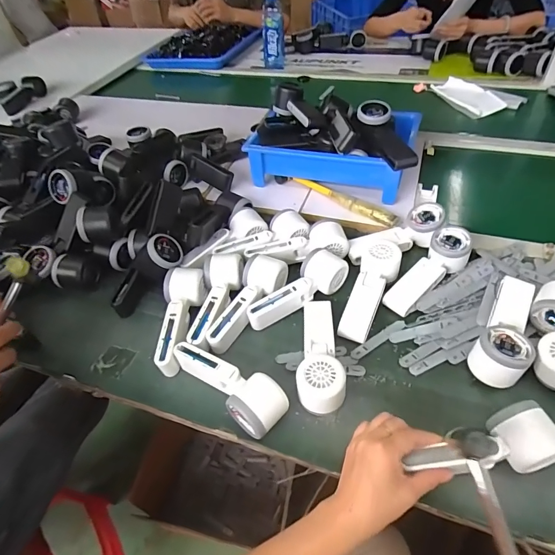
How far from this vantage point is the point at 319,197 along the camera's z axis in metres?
0.735

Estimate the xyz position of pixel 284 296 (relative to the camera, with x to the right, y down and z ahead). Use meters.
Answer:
(0.010, 0.027, 0.560)

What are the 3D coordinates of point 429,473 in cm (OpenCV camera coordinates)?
(15.0, 19.3, 37.6)

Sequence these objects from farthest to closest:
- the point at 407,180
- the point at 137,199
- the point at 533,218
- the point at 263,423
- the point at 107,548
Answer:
the point at 533,218
the point at 107,548
the point at 407,180
the point at 137,199
the point at 263,423

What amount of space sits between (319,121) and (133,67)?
3.516 feet

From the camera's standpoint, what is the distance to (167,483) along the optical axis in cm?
97.2

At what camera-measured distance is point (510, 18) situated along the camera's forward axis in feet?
4.100

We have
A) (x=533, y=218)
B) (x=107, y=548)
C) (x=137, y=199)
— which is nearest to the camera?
(x=137, y=199)

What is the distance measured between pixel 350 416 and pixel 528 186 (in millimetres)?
1191

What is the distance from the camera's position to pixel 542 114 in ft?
3.403

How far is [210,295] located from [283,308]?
0.364 feet

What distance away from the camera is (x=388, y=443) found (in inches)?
14.62

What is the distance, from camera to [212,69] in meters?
1.351

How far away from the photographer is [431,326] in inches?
20.83

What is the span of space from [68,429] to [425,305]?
2.181 feet

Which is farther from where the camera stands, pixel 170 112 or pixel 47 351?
pixel 170 112

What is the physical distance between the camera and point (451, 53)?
1232 millimetres

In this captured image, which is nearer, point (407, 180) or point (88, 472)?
point (407, 180)

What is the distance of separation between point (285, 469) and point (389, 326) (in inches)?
29.65

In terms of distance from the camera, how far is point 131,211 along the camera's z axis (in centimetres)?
68.9

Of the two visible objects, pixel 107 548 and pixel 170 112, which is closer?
pixel 107 548

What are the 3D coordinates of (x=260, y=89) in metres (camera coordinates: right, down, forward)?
(-0.063, -0.696, 1.415)

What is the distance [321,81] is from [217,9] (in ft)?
1.958
